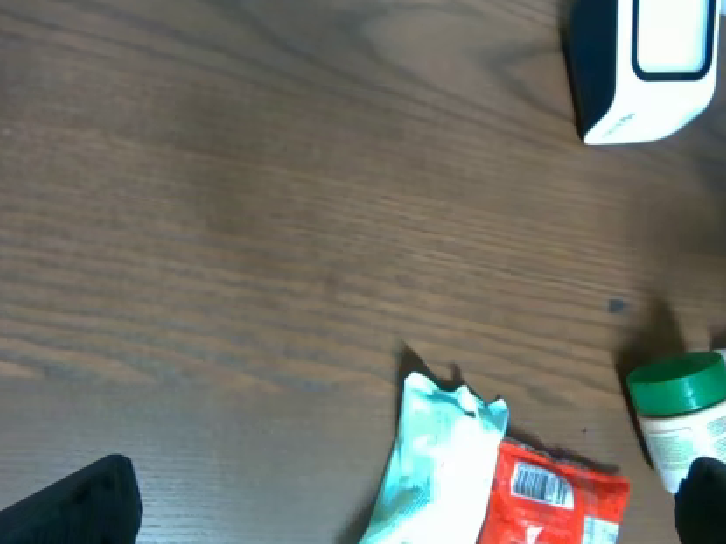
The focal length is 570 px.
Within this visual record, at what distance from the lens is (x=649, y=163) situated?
1.468ft

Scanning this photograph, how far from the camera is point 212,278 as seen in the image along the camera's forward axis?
0.352 meters

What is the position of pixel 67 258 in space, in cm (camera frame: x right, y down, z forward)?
(-16.7, -0.8, 33.5)

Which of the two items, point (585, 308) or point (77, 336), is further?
point (585, 308)

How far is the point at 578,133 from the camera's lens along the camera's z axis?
0.434 metres

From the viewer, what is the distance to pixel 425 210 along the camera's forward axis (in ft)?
1.290

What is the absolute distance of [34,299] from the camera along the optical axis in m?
0.327

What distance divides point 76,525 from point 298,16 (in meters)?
0.375

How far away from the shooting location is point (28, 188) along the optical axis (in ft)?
1.102

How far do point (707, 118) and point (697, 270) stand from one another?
13.7 cm

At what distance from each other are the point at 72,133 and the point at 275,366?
181 mm

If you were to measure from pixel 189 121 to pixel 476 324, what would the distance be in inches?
8.99

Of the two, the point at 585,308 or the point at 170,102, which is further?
the point at 585,308

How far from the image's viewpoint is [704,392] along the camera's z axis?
0.350 meters

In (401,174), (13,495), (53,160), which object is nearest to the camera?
(13,495)

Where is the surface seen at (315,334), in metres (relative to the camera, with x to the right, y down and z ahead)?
(-0.029, 0.040, 0.362)

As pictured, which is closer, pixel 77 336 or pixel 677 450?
pixel 77 336

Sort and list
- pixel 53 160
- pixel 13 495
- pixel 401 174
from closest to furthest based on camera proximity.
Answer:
pixel 13 495
pixel 53 160
pixel 401 174

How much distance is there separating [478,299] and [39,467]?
0.921 feet

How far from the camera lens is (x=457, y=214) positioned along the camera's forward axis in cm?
39.8

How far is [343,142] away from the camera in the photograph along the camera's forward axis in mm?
386

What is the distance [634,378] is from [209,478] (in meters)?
0.292

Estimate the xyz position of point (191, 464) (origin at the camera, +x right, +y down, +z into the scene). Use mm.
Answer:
(-99, 112, 333)
